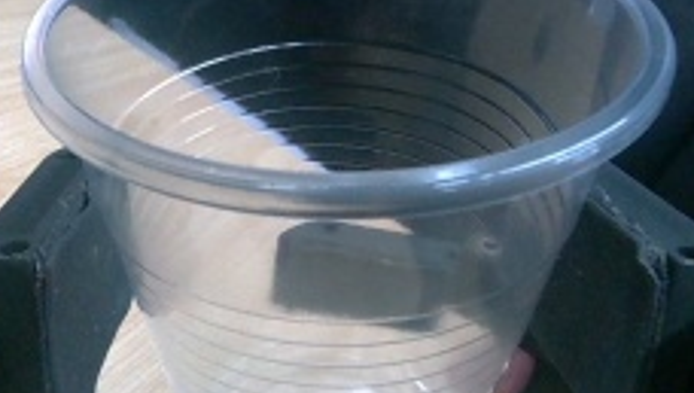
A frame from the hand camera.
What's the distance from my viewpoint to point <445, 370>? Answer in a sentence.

The depth at point <445, 370> is 8.6 cm.

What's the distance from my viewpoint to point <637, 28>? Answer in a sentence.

The depth at point <637, 28> is 8.4 cm.

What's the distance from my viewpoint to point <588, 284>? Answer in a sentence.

The depth at point <588, 284> is 9.3 cm.

